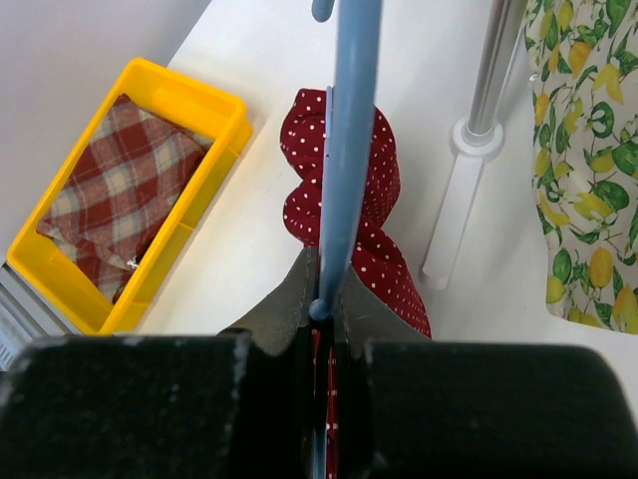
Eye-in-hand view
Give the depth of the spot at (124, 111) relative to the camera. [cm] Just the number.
59.4
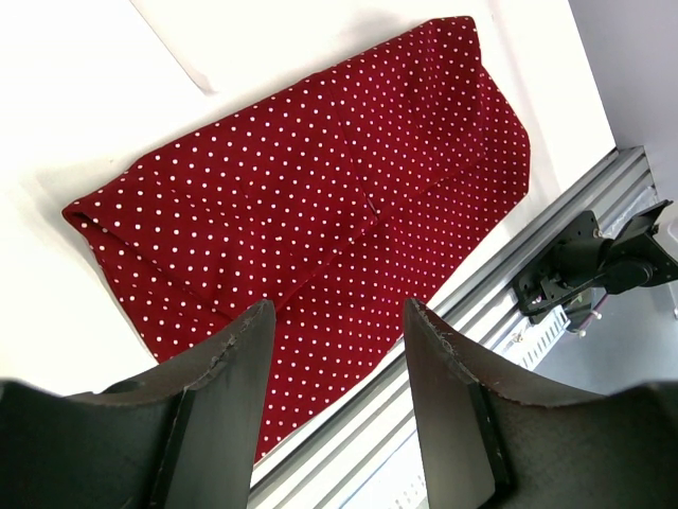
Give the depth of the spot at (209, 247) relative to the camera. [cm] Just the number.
31.2
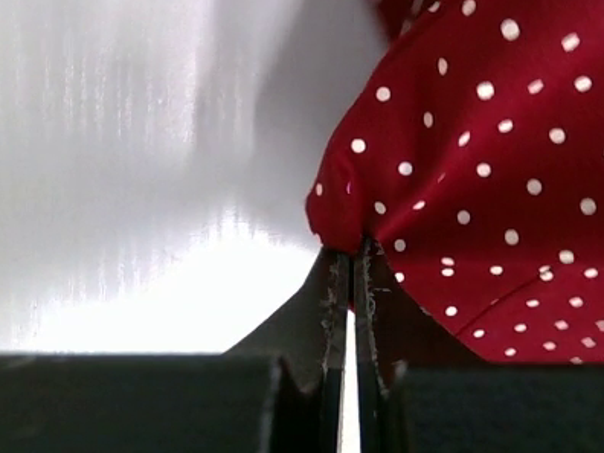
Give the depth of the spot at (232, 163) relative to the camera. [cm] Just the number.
16.4
